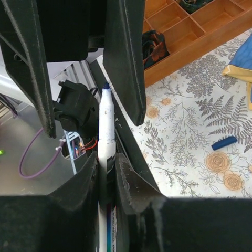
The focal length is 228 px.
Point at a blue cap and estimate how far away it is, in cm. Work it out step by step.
Pixel: (223, 142)
Endpoints: (211, 147), (236, 137)
Size in the image = √((236 - 211)² + (147 - 137)²) = 27 px
Physical size ≈ 4.5 cm
Distance = focal length · physical size / size in the image = 228 · 4.5 / 27 = 38.0 cm
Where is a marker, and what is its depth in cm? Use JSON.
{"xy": [106, 124], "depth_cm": 12.4}
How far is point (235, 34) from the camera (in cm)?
49.4
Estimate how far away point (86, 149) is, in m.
0.542
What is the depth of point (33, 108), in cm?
73.5
